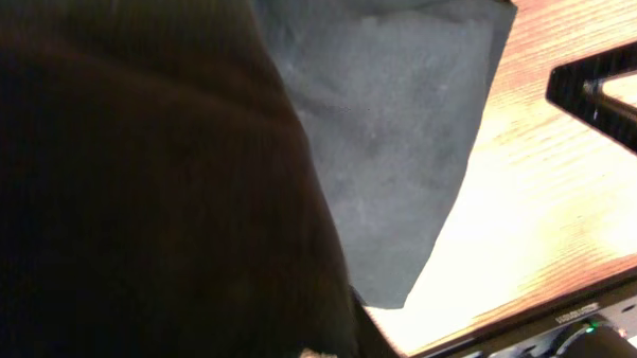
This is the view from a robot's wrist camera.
Prompt: From this vantage point, how far off is the spot at pixel (527, 141) in centimetres? Roughly is fine. Reply in plain English.
Response: The camera is 25 centimetres from the spot at pixel (527, 141).

Prompt: How long would a straight line from the spot at pixel (533, 270) to the spot at pixel (527, 141) be in centimetres? Roughly is fine. Reply in plain English.
Response: Around 14 centimetres, point to point.

Prompt: Camera distance of the spot at pixel (607, 221) in centimetres? Roughly is fine. Reply in plain English.
Response: The spot at pixel (607, 221) sits about 32 centimetres away.

Prompt: what is distance of the spot at pixel (447, 119) to the camera
(in centimetres) Roughly is fine. Reply in plain English.
Response: Depth: 22 centimetres.

Prompt: Camera-wise, the spot at pixel (635, 45) or the spot at pixel (456, 260), which is closer? Reply in plain English.
Response: Pretty sure it's the spot at pixel (635, 45).

Prompt: please estimate depth for the spot at pixel (533, 270)
(in centimetres) Roughly is fine. Reply in plain English.
Response: Maybe 32 centimetres.

